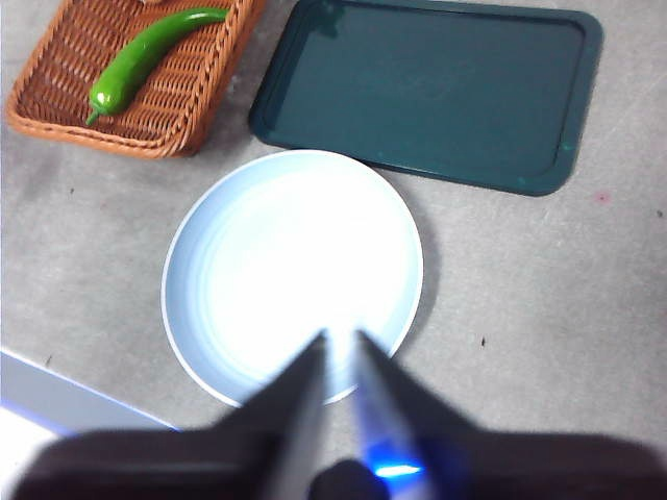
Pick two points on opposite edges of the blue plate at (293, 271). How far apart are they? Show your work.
Real span ≈ 19.6 cm
Edges: (162, 280), (424, 274)
Span in pixels = √((424 − 162)² + (280 − 274)²) = 262 px
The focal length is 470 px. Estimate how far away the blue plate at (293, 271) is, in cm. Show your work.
Depth = focal length × real span ÷ span in pixels = 470 × 19.6 ÷ 262 = 35.2 cm
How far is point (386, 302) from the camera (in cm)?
34.4
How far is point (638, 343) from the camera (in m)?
0.30
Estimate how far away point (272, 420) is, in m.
0.08
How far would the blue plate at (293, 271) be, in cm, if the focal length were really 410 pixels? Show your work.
Depth = focal length × real span ÷ span in pixels = 410 × 19.6 ÷ 262 = 30.7 cm
